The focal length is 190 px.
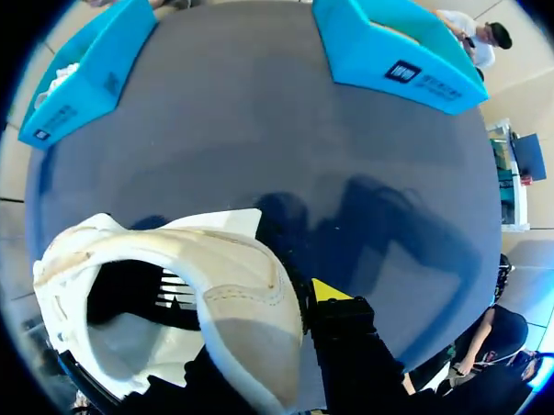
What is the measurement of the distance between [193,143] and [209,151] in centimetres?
2.9

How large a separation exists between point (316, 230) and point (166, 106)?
0.995 ft

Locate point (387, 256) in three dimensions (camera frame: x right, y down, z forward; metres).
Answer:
(0.173, 0.079, 0.264)

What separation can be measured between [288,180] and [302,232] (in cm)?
7.2

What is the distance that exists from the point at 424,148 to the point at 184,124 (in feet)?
1.40

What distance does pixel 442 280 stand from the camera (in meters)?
0.28

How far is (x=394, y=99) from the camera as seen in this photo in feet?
0.93

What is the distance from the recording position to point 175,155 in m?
0.24

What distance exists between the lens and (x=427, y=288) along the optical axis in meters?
0.27

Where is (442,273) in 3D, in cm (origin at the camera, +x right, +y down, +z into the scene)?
(34.0, 13.8, 27.5)

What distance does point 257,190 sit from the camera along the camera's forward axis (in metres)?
0.25

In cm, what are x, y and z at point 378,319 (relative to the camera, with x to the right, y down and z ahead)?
(17.0, 19.3, 25.7)

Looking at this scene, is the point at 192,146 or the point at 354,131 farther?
the point at 354,131

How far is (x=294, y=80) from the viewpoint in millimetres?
266

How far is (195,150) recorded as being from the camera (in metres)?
0.25

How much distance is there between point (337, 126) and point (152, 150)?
11.25 inches

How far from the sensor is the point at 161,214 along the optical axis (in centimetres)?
23.7

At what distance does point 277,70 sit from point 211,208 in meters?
0.24

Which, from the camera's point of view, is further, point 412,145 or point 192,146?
point 412,145

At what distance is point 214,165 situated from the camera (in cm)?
24.8

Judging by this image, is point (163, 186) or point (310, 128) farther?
point (310, 128)
